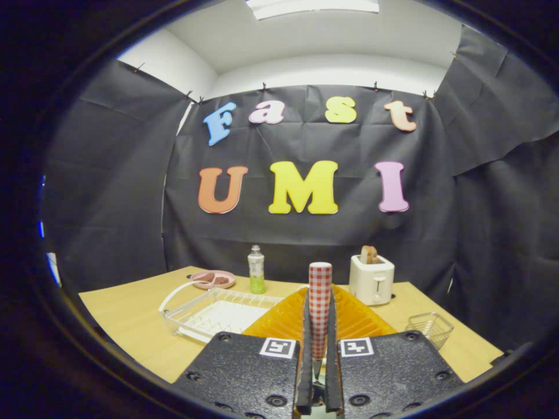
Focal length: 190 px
Query: Which is nearer to us in this shot, the pink dish seen at (218, 280) or the white dish rack seen at (216, 311)? Format: JSON
Result: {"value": "white dish rack"}
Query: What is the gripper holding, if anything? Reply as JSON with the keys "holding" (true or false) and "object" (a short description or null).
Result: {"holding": true, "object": "upright item with a red and white checked handle"}
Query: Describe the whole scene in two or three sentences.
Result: A black gripper reaches over a light wooden table that has a white toaster, a bottle, a rack and a few other items on it. Behind the table hangs a black cloth backdrop with colourful letters spelling "Fast UMI". The view is rounded and dark at the edges, as if through a fisheye lens.
Query: I need to know: is the point seen at (257, 269) nearer the camera than the point at (293, 114) is? Format: JSON
Result: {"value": true}
Query: camera to the white toaster seen at (371, 280) distance pls
[millimetres] Format: JSON
Result: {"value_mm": 490}
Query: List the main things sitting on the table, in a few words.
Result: White toaster, bottle, pink dish, white rack, wire basket
